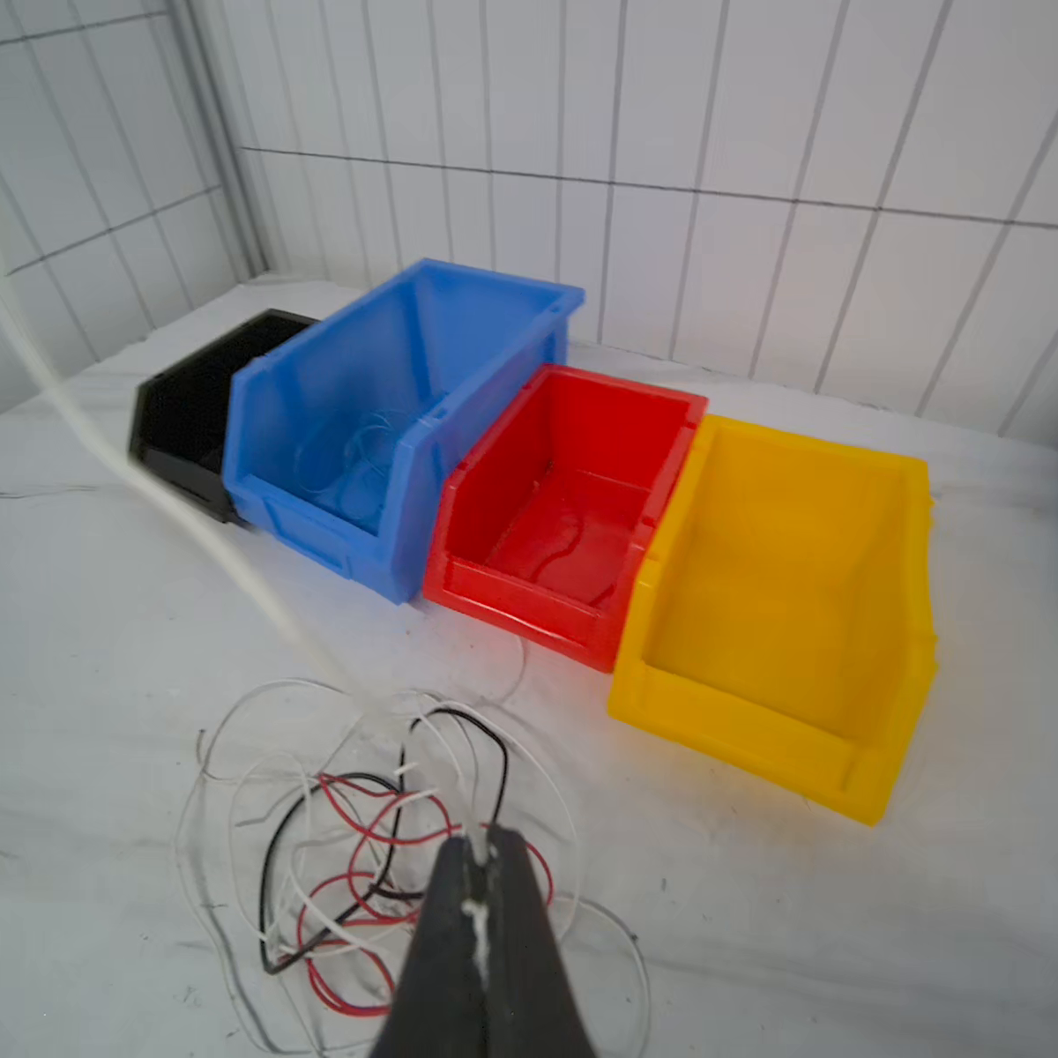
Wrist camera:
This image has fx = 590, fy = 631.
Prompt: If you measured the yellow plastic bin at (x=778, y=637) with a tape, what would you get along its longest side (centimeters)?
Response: I'd say 18.2cm.

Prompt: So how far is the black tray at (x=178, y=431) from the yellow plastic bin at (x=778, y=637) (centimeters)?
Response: It's about 46.7cm.

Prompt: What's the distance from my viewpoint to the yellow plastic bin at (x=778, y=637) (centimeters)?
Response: The camera is 34.3cm from the yellow plastic bin at (x=778, y=637).

